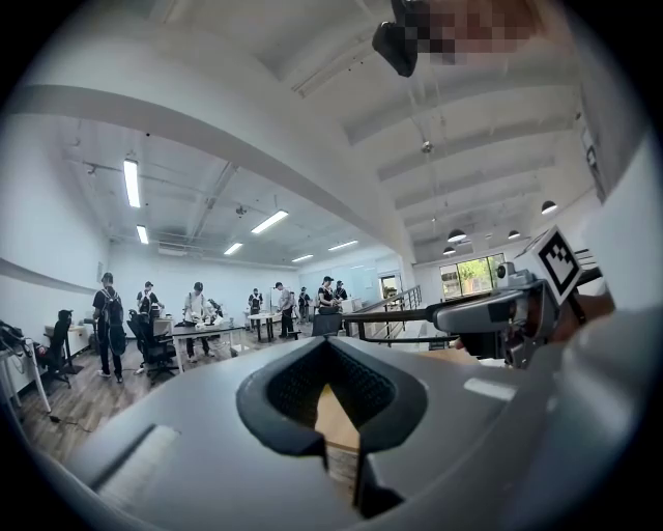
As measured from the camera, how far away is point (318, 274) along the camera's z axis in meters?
6.641

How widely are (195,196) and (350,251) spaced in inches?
218.73

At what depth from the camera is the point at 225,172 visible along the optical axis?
2295mm

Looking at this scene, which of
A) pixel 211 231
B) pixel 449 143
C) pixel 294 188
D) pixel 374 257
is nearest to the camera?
pixel 294 188

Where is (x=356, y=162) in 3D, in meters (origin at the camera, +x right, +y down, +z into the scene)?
(0.480, -1.781, 2.429)

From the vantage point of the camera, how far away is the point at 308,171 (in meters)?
1.270

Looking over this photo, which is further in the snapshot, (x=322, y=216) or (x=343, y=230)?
(x=343, y=230)

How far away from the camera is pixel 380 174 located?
3.463m

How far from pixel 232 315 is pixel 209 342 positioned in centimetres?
184.9

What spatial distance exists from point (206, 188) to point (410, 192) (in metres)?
5.393

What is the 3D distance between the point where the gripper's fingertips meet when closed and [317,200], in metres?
1.655

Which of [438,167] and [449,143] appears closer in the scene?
[449,143]

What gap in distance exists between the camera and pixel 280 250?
689.8 centimetres

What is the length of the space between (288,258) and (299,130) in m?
5.978

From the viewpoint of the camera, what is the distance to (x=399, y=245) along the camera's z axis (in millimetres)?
4230

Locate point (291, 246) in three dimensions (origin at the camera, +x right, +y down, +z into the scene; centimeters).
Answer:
(-174.0, -83.2, 707.2)

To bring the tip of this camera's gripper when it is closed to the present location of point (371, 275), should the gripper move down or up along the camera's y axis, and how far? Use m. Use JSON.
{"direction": "down", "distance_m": 0.381}

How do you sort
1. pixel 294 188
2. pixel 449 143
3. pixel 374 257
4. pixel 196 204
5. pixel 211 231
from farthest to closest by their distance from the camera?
pixel 374 257 → pixel 211 231 → pixel 196 204 → pixel 449 143 → pixel 294 188

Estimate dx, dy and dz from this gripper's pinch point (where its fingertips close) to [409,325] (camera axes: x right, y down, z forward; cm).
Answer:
(214.9, 158.2, 367.3)

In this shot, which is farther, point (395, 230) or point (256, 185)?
point (395, 230)

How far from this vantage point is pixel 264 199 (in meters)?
3.777

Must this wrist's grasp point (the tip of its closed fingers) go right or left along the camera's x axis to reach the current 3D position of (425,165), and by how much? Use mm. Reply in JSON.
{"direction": "right", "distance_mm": 2163}

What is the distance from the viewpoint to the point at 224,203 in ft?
11.429

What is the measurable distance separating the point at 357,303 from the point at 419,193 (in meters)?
3.922

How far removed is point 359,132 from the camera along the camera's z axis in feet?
7.229

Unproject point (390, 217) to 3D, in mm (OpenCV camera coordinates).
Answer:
(1533, -1191, 3724)

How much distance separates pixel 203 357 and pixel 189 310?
1.113m
